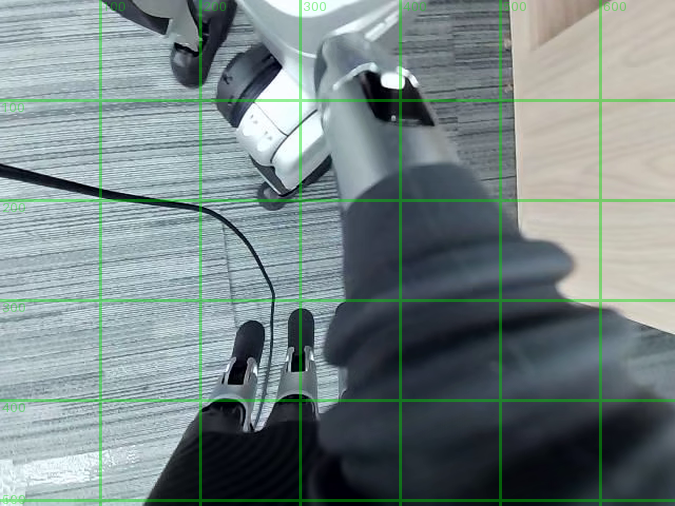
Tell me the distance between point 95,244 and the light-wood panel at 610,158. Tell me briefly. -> Best guess: 829 millimetres.
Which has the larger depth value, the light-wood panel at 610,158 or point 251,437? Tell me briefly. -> My answer is the light-wood panel at 610,158.
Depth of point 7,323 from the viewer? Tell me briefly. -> 557 millimetres or so.
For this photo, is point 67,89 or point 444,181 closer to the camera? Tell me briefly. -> Point 444,181 is closer to the camera.
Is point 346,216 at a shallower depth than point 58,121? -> yes
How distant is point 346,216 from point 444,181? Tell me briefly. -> My estimate is 22 millimetres.
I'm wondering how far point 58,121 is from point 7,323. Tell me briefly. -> 370 millimetres
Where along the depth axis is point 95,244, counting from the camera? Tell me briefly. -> I'd estimate 567 millimetres.
